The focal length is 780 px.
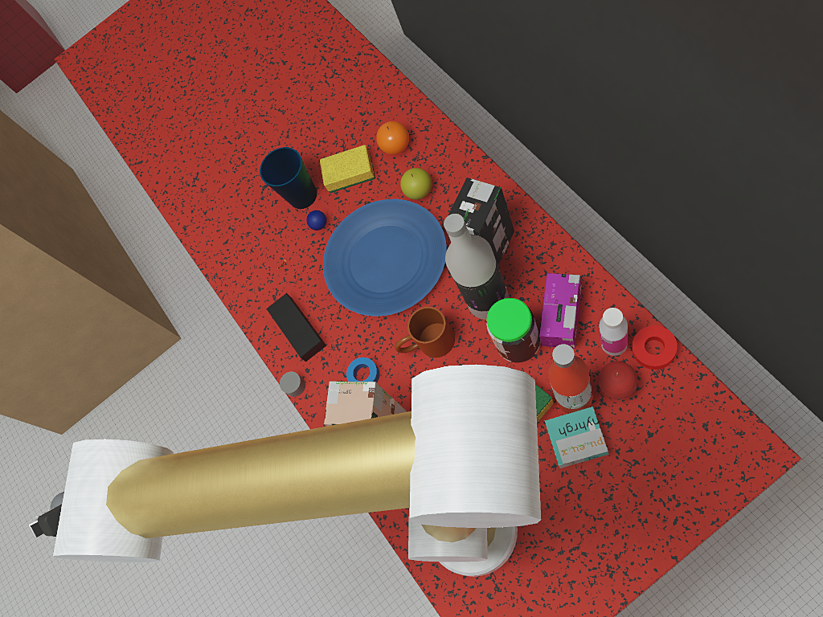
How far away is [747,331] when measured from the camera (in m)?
1.868

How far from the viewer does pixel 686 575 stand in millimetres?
1818

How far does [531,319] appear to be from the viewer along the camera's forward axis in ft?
4.117

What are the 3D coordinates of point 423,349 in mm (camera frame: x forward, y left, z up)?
(1362, -22, -72)

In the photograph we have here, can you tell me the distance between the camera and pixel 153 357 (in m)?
2.384

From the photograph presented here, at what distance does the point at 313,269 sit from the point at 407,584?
90.9 centimetres

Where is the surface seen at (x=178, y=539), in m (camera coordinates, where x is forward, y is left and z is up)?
(2.171, 0.645, -0.641)

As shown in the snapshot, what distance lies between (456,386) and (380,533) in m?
1.494

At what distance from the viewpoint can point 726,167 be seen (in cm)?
142.0

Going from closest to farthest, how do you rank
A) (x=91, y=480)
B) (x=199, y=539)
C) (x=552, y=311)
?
(x=91, y=480) < (x=552, y=311) < (x=199, y=539)

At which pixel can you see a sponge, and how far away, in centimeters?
(347,169), 154.8 centimeters

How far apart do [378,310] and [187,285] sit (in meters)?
1.224

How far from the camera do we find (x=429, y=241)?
1469mm

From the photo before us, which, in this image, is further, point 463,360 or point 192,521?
point 463,360

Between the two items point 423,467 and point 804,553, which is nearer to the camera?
point 423,467

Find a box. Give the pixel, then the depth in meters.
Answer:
[485,214], 1.286 meters

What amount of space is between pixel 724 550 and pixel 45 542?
184.9 centimetres

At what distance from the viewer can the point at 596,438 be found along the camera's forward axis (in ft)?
4.079

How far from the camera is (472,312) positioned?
4.589 ft
